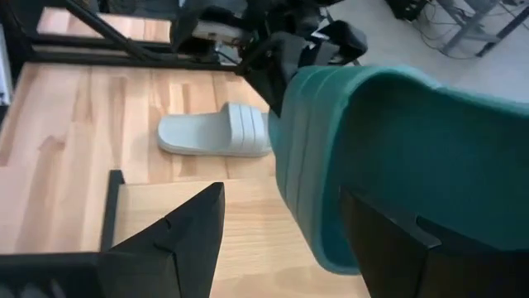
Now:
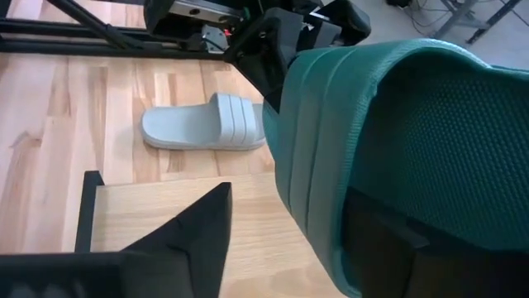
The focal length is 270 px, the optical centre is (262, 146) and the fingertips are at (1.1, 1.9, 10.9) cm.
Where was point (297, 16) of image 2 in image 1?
[298, 38]
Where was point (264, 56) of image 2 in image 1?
[270, 71]
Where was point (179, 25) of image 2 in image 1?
[200, 47]
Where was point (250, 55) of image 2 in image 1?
[257, 69]
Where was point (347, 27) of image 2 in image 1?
[345, 45]
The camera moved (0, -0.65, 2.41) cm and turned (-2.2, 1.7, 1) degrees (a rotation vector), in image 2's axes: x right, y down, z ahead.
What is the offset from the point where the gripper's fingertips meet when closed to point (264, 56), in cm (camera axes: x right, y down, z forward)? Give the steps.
Match in image 1: (270, 71)
Lens distortion: small
With the camera's turn undone = (270, 71) rotated by (2.2, -1.7, -1) degrees = (261, 60)
Shift in y = 60 − 56 = 4 px, too small to triangulate
Depth by eye ≈ 18.6 cm
Right of the camera = (x − centre x) × depth ÷ focal length = (264 − 262) × 18.6 ÷ 270 = 0.1 cm
Down from the camera = (y − centre y) × depth ÷ focal length = (56 − 146) × 18.6 ÷ 270 = -6.2 cm
Offset = (right, down, depth) − fingertips = (0.1, -6.2, 18.6) − (1.1, 1.9, 10.9) = (-1.0, -8.1, 7.7) cm
Is that point where the fingertips would close? no
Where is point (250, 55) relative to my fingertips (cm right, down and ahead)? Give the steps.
Match in image 1: (257, 69)
Lens distortion: small
With the camera's turn undone = (257, 69) rotated by (2.2, -1.7, -1) degrees = (247, 58)
Shift in x = 247 − 250 = -3 px, too small to triangulate
Depth by eye ≈ 19.4 cm
Right of the camera = (x − centre x) × depth ÷ focal length = (250 − 262) × 19.4 ÷ 270 = -0.9 cm
Down from the camera = (y − centre y) × depth ÷ focal length = (55 − 146) × 19.4 ÷ 270 = -6.5 cm
Offset = (right, down, depth) − fingertips = (-0.9, -6.5, 19.4) − (1.1, 1.9, 10.9) = (-2.0, -8.4, 8.5) cm
Is that point where the fingertips would close? no
